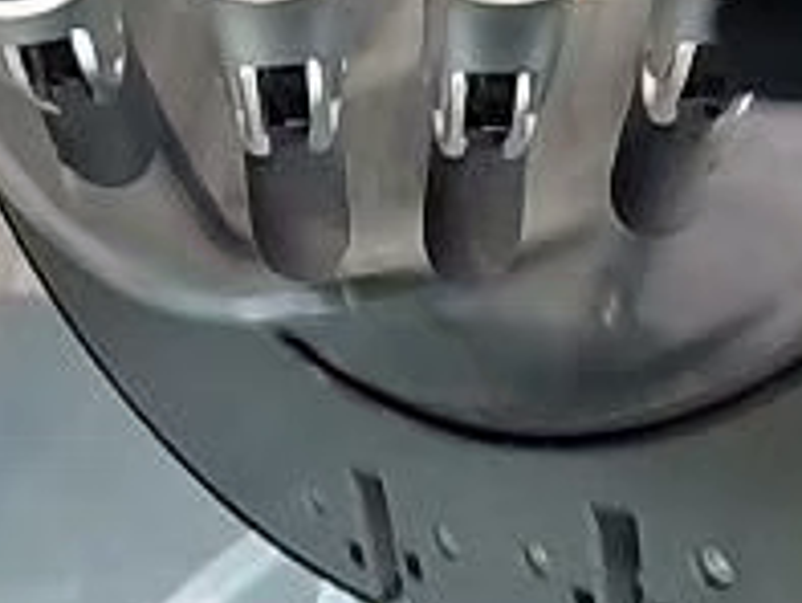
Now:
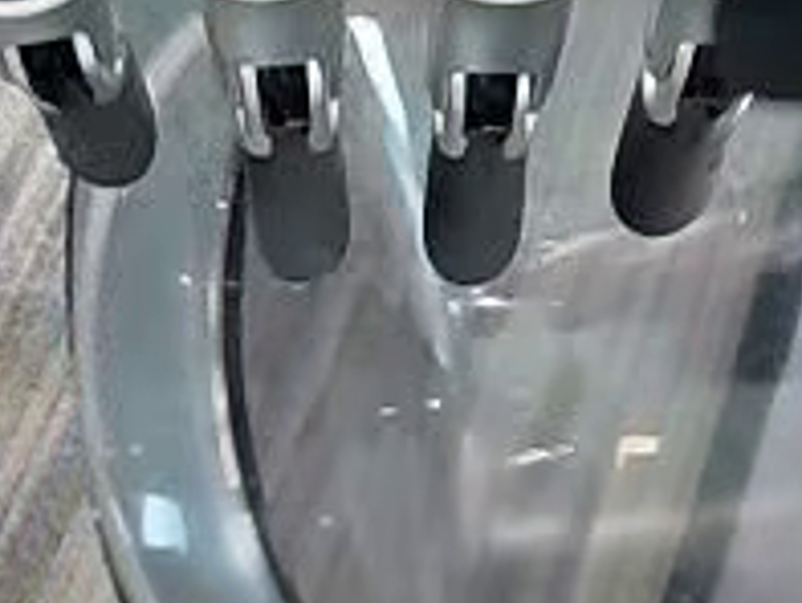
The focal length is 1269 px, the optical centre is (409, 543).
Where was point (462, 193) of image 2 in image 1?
on the gripper
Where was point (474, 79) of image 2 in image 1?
on the gripper
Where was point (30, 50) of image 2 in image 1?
on the gripper
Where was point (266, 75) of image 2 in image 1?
on the gripper
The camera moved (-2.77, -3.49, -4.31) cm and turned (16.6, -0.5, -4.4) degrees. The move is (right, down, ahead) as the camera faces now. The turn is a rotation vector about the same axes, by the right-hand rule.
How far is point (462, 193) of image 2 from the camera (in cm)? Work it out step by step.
In image 1: it moves with the camera, so can't triangulate
Estimated depth ≈ 17.6 cm
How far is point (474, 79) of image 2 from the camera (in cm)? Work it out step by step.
In image 1: it moves with the camera, so can't triangulate
Estimated depth ≈ 14.7 cm
